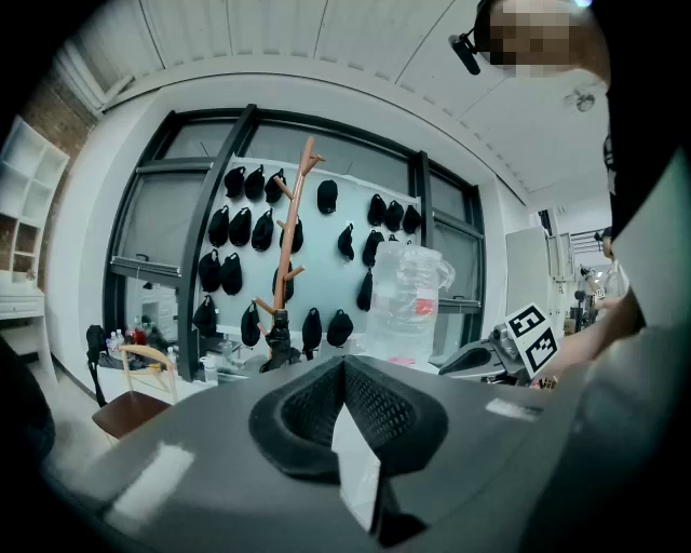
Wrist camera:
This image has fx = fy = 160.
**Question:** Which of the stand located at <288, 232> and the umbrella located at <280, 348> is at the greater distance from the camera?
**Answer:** The stand.

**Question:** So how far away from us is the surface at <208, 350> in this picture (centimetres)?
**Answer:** 96.8 centimetres.

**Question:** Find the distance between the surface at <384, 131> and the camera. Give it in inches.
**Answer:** 48.5 inches.

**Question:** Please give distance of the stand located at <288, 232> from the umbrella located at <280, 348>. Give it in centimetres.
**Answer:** 36.3 centimetres.

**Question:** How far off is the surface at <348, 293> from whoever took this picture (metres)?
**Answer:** 1.152 metres.

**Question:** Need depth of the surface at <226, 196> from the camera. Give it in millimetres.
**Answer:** 923 millimetres.

